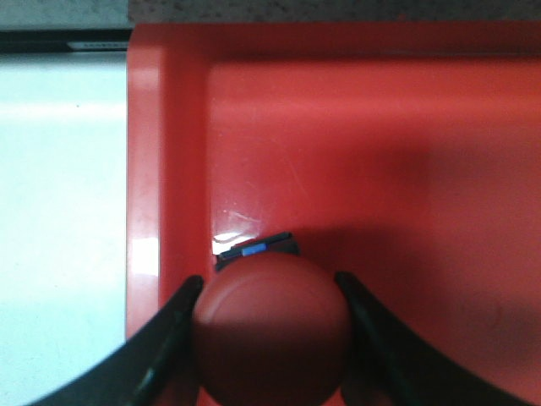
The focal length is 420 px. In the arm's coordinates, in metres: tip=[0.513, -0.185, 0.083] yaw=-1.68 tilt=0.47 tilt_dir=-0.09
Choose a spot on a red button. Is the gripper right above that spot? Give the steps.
Red button: pixel (270, 330)
Going straight down, the gripper lands at: (278, 307)
Offset right in the picture ~ -0.002 m
Offset up in the picture ~ 0.000 m
Picture right, in the arm's axes = (cos(yaw), sin(yaw)) = (cos(-1.68), sin(-1.68)) = (-0.109, -0.994)
Picture up, in the arm's axes = (-sin(yaw), cos(yaw)) = (0.994, -0.109)
Move = offset right * picture right + offset up * picture up = -0.002 * (-0.109, -0.994) + 0.000 * (0.994, -0.109) = (0.000, 0.002) m
Goal = tip + move = (0.513, -0.185) + (0.000, 0.002) = (0.513, -0.183) m
Distance to move = sqrt(0.000**2 + 0.002**2) = 0.002 m
Lined up (within 0.02 m)? 0.002 < 0.02, so yes
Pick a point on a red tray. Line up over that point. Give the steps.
Red tray: pixel (380, 152)
Going straight down, the gripper lands at: (278, 307)
Offset right in the picture ~ 0.043 m
Offset up in the picture ~ 0.055 m
Picture right, in the arm's axes = (cos(yaw), sin(yaw)) = (cos(-1.68), sin(-1.68)) = (-0.109, -0.994)
Picture up, in the arm's axes = (-sin(yaw), cos(yaw)) = (0.994, -0.109)
Move = offset right * picture right + offset up * picture up = 0.043 * (-0.109, -0.994) + 0.055 * (0.994, -0.109) = (0.050, -0.049) m
Goal = tip + move = (0.513, -0.185) + (0.050, -0.049) = (0.563, -0.234) m
Distance to move = sqrt(0.050**2 + (-0.049)**2) = 0.070 m
Lined up before the move (within 0.02 m)? 0.070 >= 0.02, so no
